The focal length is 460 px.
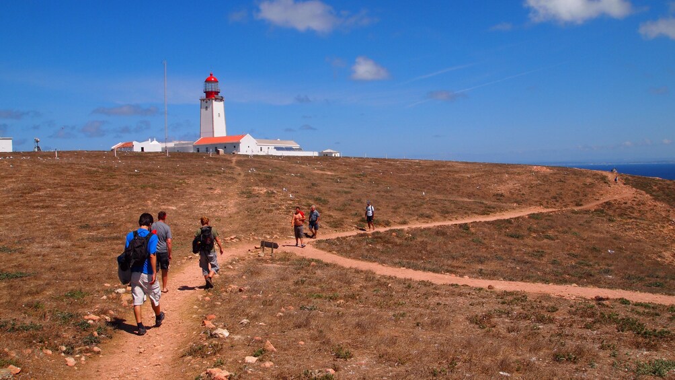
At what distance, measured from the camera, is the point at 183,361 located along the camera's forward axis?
8258mm

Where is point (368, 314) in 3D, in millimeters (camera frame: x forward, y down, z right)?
(11664, 3121, 768)

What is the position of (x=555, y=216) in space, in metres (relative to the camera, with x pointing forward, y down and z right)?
(41.38, 2.33, 19.42)

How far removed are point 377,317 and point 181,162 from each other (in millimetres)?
48150

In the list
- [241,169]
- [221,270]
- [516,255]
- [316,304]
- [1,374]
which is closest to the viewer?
[1,374]

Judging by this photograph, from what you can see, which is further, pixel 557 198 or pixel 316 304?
pixel 557 198

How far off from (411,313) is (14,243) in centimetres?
1507

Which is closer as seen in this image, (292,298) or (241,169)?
(292,298)

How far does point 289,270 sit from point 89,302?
7.44 m

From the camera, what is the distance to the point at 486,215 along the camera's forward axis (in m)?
39.9

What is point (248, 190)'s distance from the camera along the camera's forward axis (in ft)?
120

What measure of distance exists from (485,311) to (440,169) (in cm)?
5811

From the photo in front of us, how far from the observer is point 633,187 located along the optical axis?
58906mm

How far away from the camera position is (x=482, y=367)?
8.33 meters

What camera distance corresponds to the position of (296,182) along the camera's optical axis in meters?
43.9

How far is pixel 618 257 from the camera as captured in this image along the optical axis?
30.2 m

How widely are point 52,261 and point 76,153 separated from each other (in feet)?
190

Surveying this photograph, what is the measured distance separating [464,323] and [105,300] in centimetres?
892

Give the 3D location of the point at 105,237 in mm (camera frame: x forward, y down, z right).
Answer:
(19797, 2033, -9863)

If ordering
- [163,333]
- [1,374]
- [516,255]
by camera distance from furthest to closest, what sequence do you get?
1. [516,255]
2. [163,333]
3. [1,374]

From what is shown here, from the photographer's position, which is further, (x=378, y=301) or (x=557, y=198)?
(x=557, y=198)

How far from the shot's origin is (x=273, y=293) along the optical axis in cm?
1322

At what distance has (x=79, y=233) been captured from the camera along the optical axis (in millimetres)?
20344
